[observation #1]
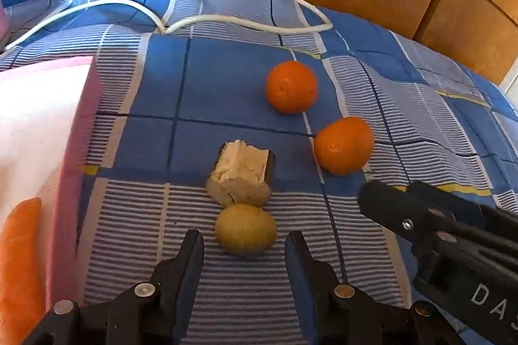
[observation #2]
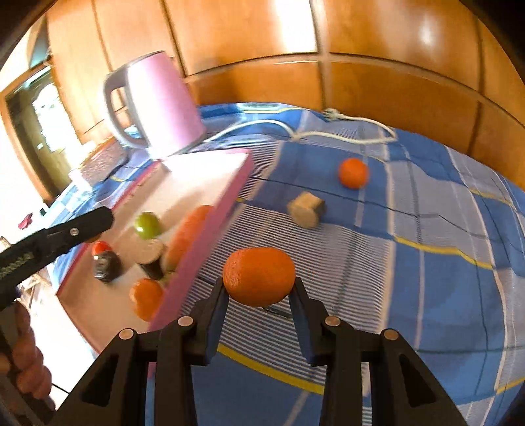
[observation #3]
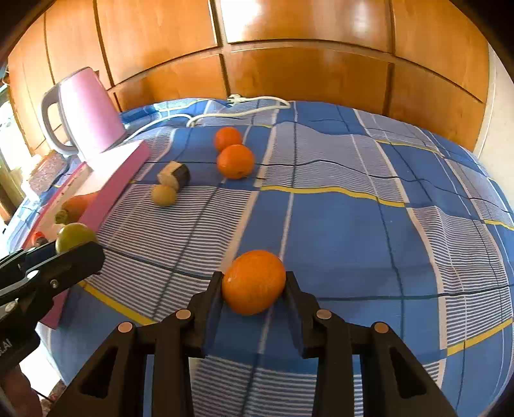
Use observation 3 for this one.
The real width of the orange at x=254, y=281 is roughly 0.038 meters.
